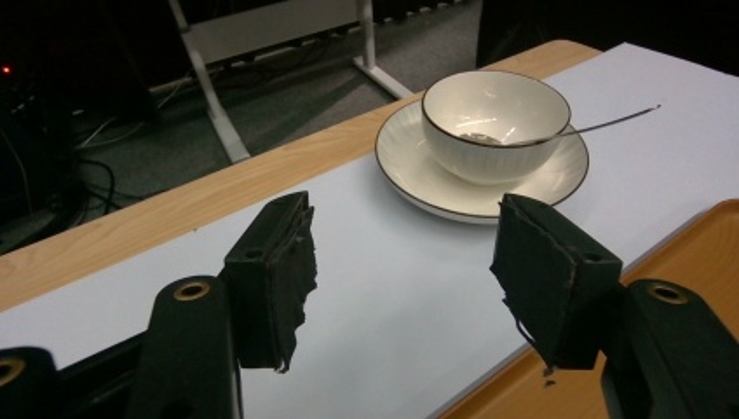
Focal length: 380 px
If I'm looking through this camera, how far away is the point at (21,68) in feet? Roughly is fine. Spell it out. five feet
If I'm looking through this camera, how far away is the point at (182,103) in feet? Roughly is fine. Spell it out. six feet
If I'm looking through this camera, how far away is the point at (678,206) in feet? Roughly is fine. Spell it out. one foot
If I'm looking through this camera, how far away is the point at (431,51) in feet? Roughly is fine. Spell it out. seven feet
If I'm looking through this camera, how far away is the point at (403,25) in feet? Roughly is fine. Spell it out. eight feet
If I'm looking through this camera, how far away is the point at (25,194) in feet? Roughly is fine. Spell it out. four feet
